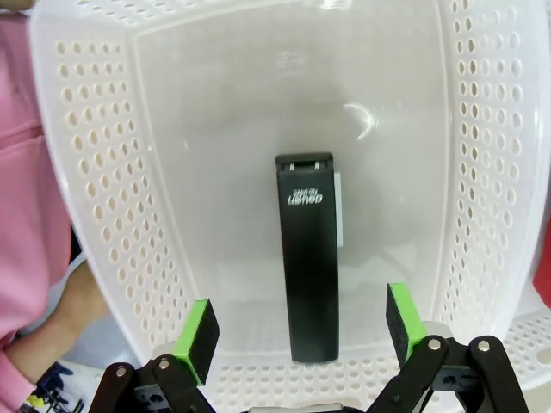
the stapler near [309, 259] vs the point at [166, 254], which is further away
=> The more distant is the point at [166, 254].
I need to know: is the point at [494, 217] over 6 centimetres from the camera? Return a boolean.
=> True
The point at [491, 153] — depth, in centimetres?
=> Depth: 13.3 centimetres.
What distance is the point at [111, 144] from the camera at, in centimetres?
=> 14.6 centimetres.
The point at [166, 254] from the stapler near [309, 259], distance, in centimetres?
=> 9.9 centimetres
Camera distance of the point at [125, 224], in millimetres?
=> Roughly 157 millimetres from the viewpoint.
